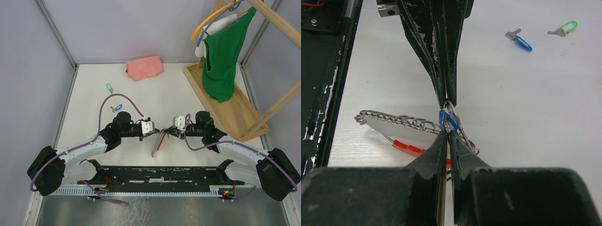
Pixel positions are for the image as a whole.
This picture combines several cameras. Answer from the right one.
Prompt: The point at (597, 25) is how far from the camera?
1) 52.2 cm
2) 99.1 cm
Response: 1

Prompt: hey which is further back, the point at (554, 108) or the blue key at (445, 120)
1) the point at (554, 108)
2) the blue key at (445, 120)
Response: 1

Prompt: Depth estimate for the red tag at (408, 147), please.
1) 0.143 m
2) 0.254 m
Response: 2

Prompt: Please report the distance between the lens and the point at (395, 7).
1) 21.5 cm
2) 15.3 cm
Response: 2

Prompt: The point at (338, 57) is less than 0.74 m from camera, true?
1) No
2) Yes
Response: 2

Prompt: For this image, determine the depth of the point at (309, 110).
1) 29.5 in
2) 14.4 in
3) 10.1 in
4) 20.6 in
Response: 3

